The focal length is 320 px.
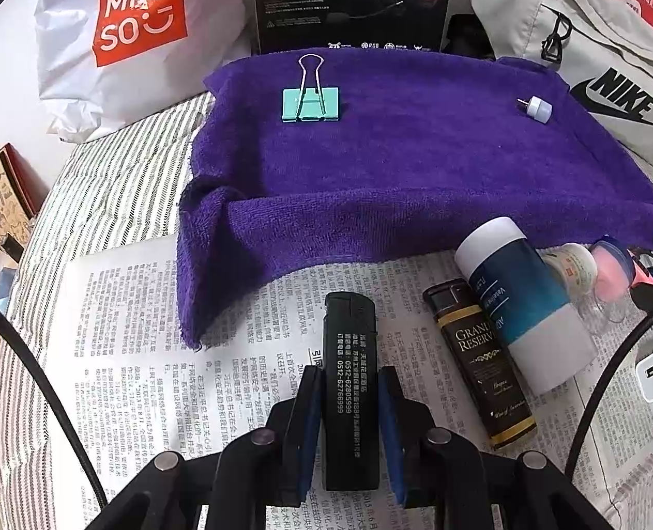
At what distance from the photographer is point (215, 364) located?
0.420 feet

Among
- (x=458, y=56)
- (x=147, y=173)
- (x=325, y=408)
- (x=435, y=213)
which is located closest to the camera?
(x=325, y=408)

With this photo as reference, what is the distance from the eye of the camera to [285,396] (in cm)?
12.0

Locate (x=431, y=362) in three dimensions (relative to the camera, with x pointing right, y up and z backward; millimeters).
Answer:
(45, -41, -125)

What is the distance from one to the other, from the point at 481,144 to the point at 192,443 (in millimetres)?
258

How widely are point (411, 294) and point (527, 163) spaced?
155mm

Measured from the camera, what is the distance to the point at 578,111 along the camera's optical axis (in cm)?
21.7

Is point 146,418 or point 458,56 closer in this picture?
point 146,418

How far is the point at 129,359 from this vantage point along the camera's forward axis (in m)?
0.129

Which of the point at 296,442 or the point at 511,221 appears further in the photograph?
the point at 511,221

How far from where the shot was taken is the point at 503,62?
26.1 cm

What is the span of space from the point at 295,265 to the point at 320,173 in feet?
0.219

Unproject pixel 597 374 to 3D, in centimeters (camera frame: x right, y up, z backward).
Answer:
(14.0, -5.3, -11.2)

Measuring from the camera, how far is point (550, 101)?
0.797 ft

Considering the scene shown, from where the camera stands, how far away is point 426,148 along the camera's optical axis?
0.659 ft

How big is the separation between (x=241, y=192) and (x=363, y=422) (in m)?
0.123

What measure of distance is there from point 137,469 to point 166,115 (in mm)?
298

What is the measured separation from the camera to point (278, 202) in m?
0.126

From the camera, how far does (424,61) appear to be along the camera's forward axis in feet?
0.811

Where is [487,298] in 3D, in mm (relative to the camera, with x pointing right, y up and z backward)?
(67, -13, -121)

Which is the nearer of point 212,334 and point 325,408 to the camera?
point 325,408

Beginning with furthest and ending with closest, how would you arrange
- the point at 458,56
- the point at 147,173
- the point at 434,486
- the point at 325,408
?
1. the point at 458,56
2. the point at 147,173
3. the point at 325,408
4. the point at 434,486

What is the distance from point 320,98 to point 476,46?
307 mm
